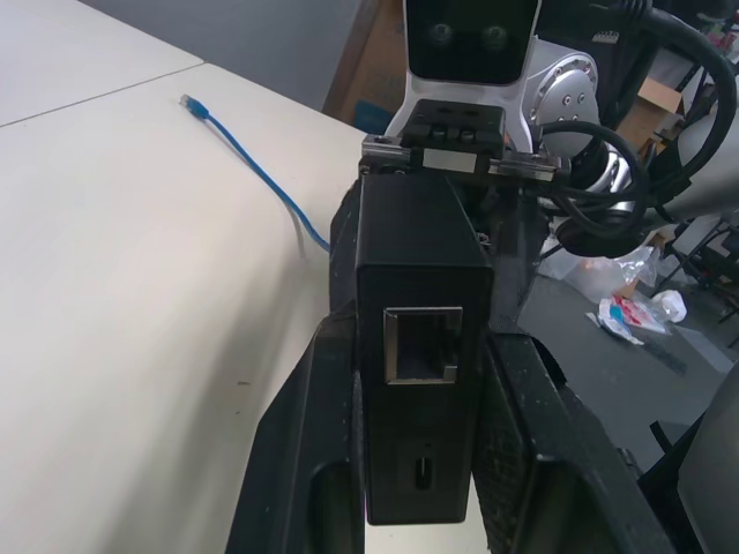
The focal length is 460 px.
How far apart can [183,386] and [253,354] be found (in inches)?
1.65

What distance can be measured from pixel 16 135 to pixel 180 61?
0.296m

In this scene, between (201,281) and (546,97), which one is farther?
(201,281)

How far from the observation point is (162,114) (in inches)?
16.72

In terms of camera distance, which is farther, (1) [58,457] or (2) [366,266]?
(1) [58,457]

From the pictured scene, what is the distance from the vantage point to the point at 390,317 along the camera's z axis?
0.073m

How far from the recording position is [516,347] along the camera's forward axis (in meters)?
0.076

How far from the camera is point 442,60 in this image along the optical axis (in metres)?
0.151

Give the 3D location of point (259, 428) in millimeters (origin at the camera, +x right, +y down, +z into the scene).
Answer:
(-16, 21, 65)

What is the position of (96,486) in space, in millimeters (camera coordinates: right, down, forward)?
(-102, 77, 167)

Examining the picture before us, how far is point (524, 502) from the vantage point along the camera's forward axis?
0.061 meters

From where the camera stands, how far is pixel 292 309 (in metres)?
0.285

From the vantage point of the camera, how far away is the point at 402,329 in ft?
0.243

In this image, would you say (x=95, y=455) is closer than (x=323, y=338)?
No

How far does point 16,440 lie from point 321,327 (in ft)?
0.521

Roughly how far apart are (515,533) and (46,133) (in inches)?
15.50

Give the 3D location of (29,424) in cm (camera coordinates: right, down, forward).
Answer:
(-13.2, 5.6, 17.4)

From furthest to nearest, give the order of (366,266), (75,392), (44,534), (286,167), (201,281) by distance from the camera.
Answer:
(286,167) > (201,281) > (75,392) > (44,534) > (366,266)

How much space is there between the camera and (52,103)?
361 millimetres

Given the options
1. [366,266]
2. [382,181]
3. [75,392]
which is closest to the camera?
[366,266]

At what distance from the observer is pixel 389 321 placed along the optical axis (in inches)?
2.89

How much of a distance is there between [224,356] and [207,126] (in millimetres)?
291

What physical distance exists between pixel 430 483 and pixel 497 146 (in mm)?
105
